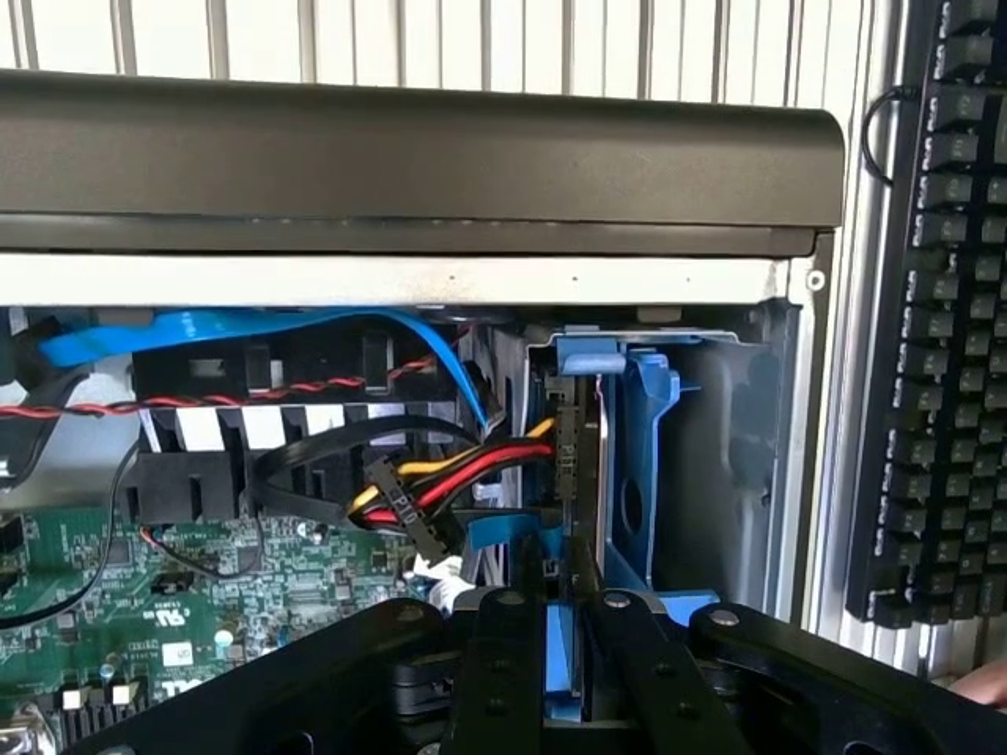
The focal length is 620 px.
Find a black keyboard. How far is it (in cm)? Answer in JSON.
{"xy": [929, 554], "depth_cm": 33.7}
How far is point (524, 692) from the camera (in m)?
0.077
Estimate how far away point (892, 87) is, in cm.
31.8
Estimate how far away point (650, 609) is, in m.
0.109
